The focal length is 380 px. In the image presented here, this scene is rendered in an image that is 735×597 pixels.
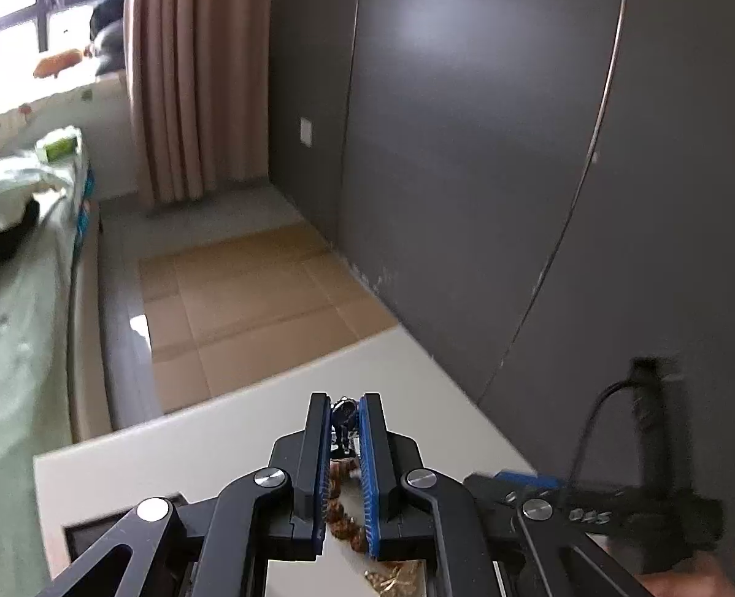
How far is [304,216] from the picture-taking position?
4.785ft

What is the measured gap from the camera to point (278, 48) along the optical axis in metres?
1.234

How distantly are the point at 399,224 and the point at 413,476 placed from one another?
91.0cm

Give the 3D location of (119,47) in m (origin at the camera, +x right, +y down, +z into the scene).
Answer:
(-0.954, -1.009, 1.002)

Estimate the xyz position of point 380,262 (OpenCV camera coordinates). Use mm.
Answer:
(37, -102, 1086)

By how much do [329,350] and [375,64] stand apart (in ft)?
2.457

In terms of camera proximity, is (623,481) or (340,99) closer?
(623,481)

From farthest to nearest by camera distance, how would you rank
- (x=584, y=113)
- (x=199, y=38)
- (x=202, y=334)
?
(x=199, y=38) → (x=202, y=334) → (x=584, y=113)

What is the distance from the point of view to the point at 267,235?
53.12 inches

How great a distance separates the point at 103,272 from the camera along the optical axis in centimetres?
109.0

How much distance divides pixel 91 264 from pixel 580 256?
1169mm

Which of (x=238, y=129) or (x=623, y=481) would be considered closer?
(x=623, y=481)

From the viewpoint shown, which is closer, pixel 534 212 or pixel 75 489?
pixel 75 489

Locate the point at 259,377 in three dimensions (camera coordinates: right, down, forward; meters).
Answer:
(-0.260, 0.191, 0.874)

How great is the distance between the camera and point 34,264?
45.7 centimetres

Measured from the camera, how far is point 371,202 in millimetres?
1037

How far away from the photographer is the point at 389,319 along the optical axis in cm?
106.7

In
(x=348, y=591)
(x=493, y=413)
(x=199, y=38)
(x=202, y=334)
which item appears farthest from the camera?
(x=199, y=38)

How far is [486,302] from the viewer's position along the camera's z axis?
767 millimetres

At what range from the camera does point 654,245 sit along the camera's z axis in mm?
425

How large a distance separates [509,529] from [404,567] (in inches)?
9.02

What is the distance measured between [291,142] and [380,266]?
0.672 metres

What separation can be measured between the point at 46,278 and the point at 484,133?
82.0 cm
